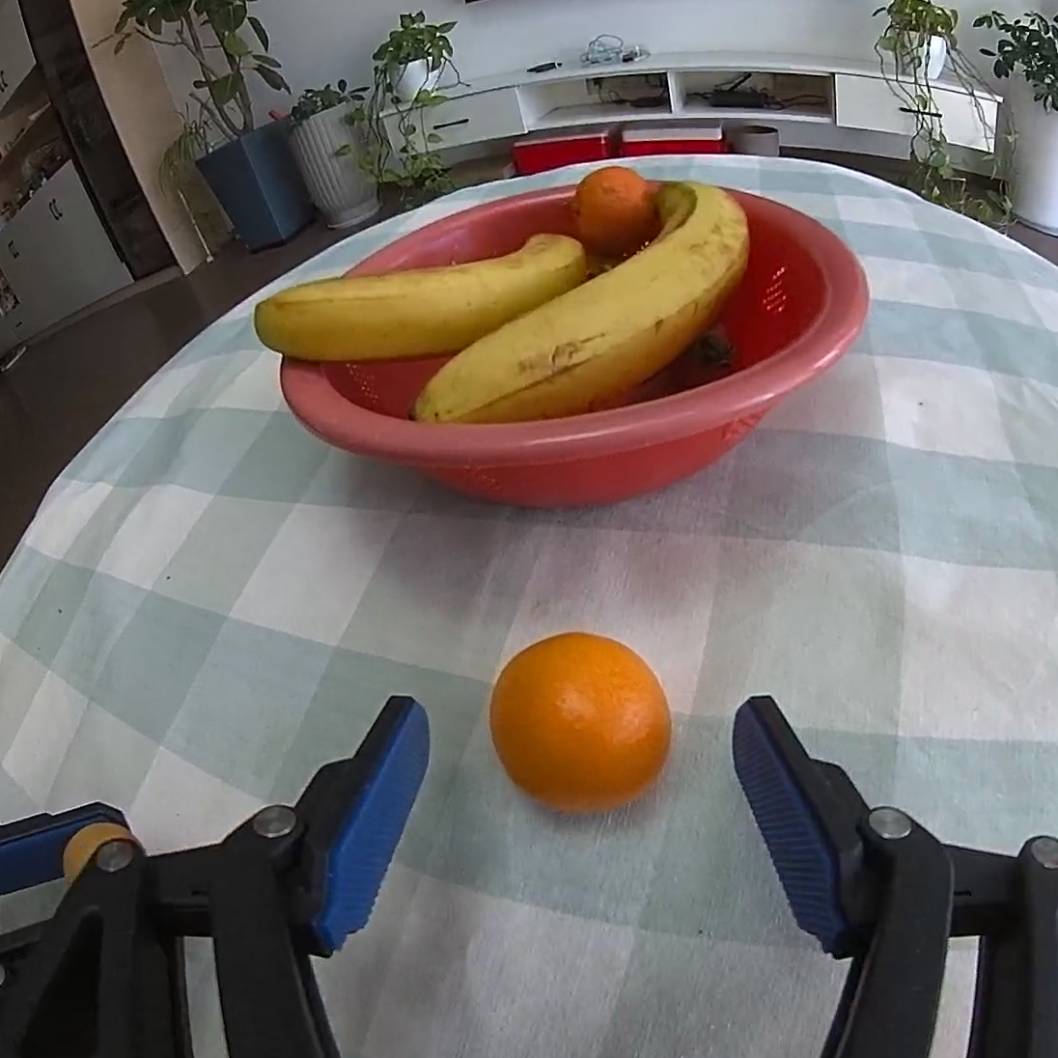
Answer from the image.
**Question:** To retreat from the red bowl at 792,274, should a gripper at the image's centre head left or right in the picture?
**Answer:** Left

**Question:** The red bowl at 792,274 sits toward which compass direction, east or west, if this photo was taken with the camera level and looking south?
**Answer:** West

